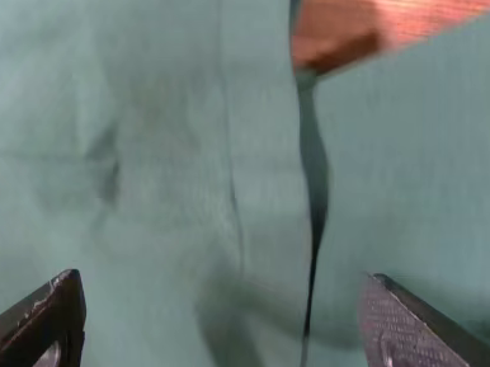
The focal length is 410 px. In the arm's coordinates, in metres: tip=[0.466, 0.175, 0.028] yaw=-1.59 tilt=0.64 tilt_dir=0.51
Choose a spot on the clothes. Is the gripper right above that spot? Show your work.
Clothes: at (122, 130)
Going straight down, the gripper lands at: (267, 267)
Gap right in the image ≈ -0.055 m
Gap up in the image ≈ 0.045 m
Image right, in the arm's axes = (cos(yaw), sin(yaw)) = (cos(-1.59), sin(-1.59)) = (-0.019, -1.000)
Image up, in the arm's axes = (-sin(yaw), cos(yaw)) = (1.000, -0.019)
Move = gap right * image right + gap up * image up = -0.055 * (-0.019, -1.000) + 0.045 * (1.000, -0.019) = (0.046, 0.054) m
Target = tip + move = (0.466, 0.175) + (0.046, 0.054) = (0.512, 0.229) m
Length of the move = sqrt(0.046^2 + 0.054^2) = 0.071 m
Lined up (within 0.02 m)? 0.071 >= 0.02, so no
